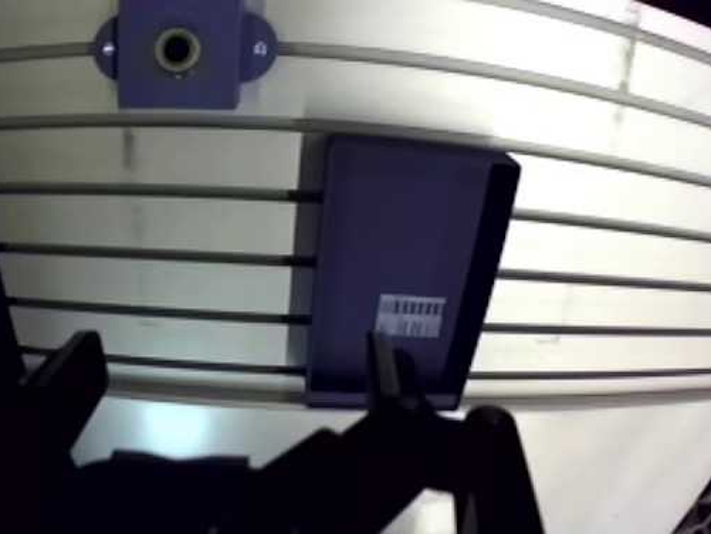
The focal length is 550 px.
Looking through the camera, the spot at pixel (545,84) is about 0.350 metres away.
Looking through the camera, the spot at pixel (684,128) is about 0.363 metres away.
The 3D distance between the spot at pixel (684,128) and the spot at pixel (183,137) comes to 0.375 metres.
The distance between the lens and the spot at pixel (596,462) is 0.516 metres.
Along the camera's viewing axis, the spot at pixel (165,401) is 0.428 metres out.
